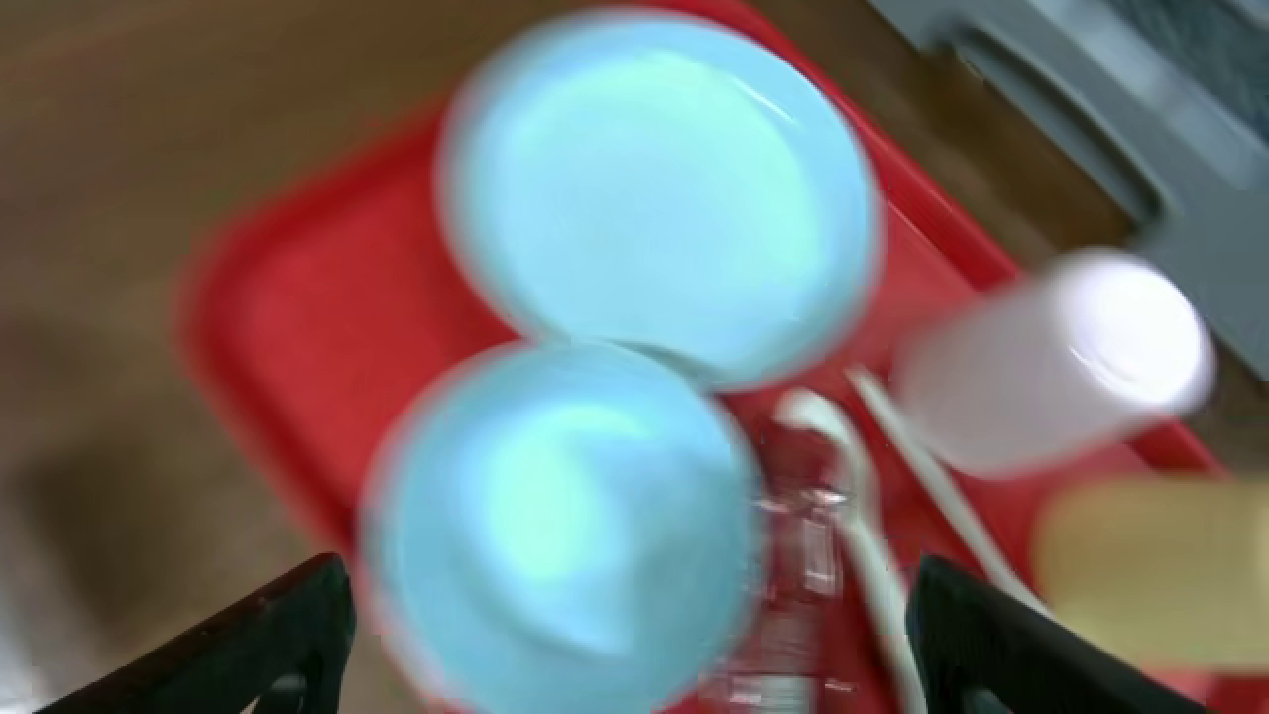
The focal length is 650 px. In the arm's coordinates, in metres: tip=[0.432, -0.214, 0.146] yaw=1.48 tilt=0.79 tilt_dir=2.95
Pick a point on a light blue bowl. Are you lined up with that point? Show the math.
Light blue bowl: pixel (566, 524)
Where the gripper would land if it went straight down: (589, 582)
Offset right in the picture ≈ -0.010 m
Offset up in the picture ≈ 0.021 m
Picture right, in the arm's axes = (cos(yaw), sin(yaw)) = (cos(1.48), sin(1.48)) = (0.091, 0.996)
Picture up, in the arm's axes = (-sin(yaw), cos(yaw)) = (-0.996, 0.091)
Move = offset right × picture right + offset up × picture up = -0.010 × (0.091, 0.996) + 0.021 × (-0.996, 0.091) = (-0.022, -0.008) m
New position = tip + move = (0.432, -0.214) + (-0.022, -0.008) = (0.410, -0.222) m
Length of the move = √((-0.022)² + (-0.008)²) = 0.023 m
Lined up (within 0.02 m)? 0.023 ≥ 0.02, so no
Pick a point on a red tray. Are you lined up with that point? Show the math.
Red tray: pixel (258, 338)
Where the gripper would land if it went straight down: (589, 582)
Offset right in the picture ≈ -0.133 m
Offset up in the picture ≈ 0.088 m
Picture right, in the arm's axes = (cos(yaw), sin(yaw)) = (cos(1.48), sin(1.48)) = (0.091, 0.996)
Picture up, in the arm's axes = (-sin(yaw), cos(yaw)) = (-0.996, 0.091)
Move = offset right × picture right + offset up × picture up = -0.133 × (0.091, 0.996) + 0.088 × (-0.996, 0.091) = (-0.100, -0.124) m
New position = tip + move = (0.432, -0.214) + (-0.100, -0.124) = (0.332, -0.338) m
Length of the move = √((-0.100)² + (-0.124)²) = 0.159 m
Lined up (within 0.02 m)? 0.159 ≥ 0.02, so no
